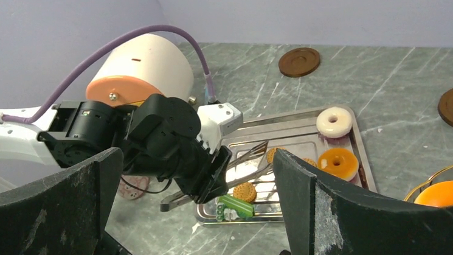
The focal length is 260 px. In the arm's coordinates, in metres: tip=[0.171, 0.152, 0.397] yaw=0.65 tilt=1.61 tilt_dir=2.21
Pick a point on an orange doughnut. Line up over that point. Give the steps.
Orange doughnut: at (337, 162)
Going straight down, the gripper lands: below the picture
Offset right in the picture ≈ 0.116 m
Offset up in the picture ≈ 0.192 m
Picture right, in the arm's axes = (cos(yaw), sin(yaw)) = (cos(0.65), sin(0.65)) = (0.796, 0.605)
Picture up, in the arm's axes = (-sin(yaw), cos(yaw)) = (-0.605, 0.796)
Move = offset right × picture right + offset up × picture up = 0.116 × (0.796, 0.605) + 0.192 × (-0.605, 0.796) = (-0.024, 0.223) m
Goal = tip + move = (0.171, 0.152) + (-0.024, 0.223) = (0.147, 0.375) m
Length of the move = √((-0.024)² + 0.223²) = 0.224 m
Lined up before moving (within 0.02 m)? 0.224 ≥ 0.02, so no
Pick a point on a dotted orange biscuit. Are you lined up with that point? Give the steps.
Dotted orange biscuit: at (244, 190)
Going straight down, the gripper lands: below the picture
Offset right in the picture ≈ -0.071 m
Offset up in the picture ≈ 0.179 m
Picture right, in the arm's axes = (cos(yaw), sin(yaw)) = (cos(0.65), sin(0.65)) = (0.796, 0.605)
Picture up, in the arm's axes = (-sin(yaw), cos(yaw)) = (-0.605, 0.796)
Move = offset right × picture right + offset up × picture up = -0.071 × (0.796, 0.605) + 0.179 × (-0.605, 0.796) = (-0.165, 0.100) m
Goal = tip + move = (0.171, 0.152) + (-0.165, 0.100) = (0.006, 0.252) m
Length of the move = √((-0.165)² + 0.100²) = 0.193 m
Lined up (within 0.02 m)? 0.193 ≥ 0.02, so no
